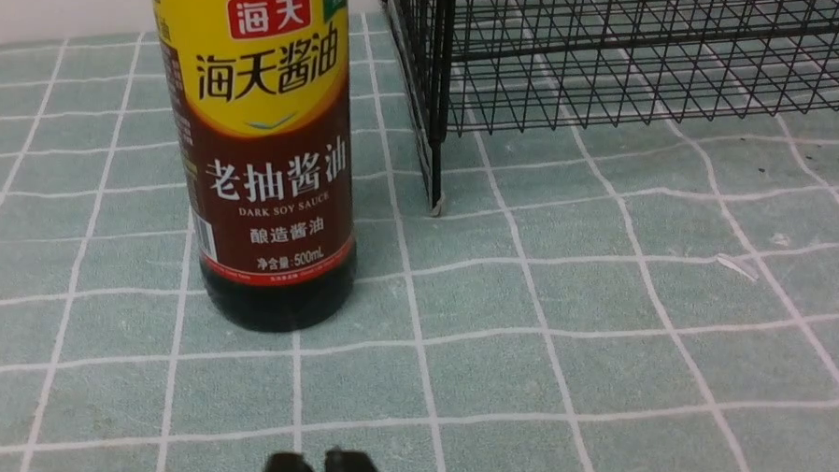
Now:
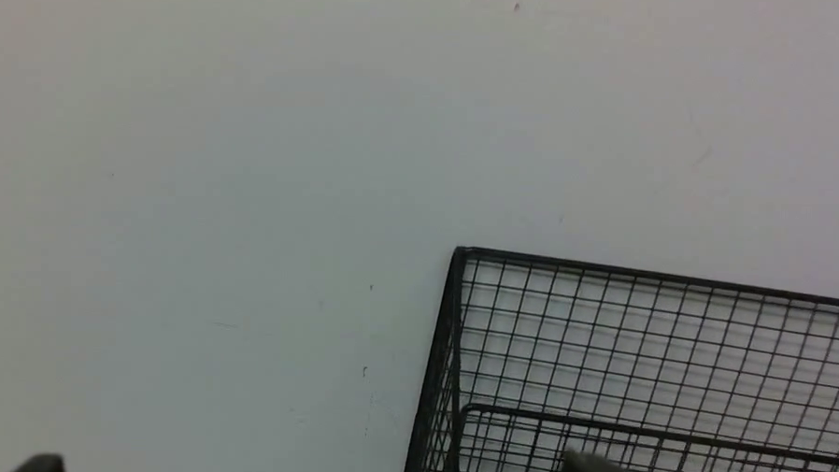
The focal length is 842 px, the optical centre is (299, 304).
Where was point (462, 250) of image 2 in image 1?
out of view
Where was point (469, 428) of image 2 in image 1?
out of view
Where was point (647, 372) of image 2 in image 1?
out of view
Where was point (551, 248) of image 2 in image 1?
out of view
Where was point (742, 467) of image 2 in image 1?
out of view
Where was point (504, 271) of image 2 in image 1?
out of view
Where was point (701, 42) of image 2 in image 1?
out of view
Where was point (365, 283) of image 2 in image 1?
out of view
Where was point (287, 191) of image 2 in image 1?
out of view
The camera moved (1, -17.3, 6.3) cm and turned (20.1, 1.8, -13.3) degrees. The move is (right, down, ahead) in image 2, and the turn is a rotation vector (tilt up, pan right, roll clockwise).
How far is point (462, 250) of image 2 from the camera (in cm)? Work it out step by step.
Match in image 1: out of view, so can't triangulate
Estimated depth ~ 42.1 cm
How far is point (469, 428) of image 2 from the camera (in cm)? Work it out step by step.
Match in image 1: out of view, so can't triangulate
Estimated depth ~ 45.8 cm
